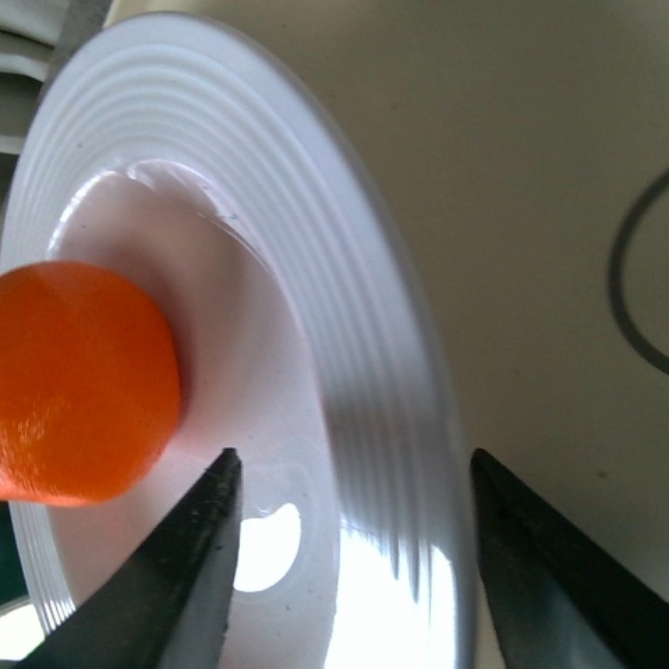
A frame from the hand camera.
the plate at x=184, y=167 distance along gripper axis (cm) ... 5.5
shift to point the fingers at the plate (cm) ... left 3.6, up 4.0
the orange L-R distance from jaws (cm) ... left 6.8
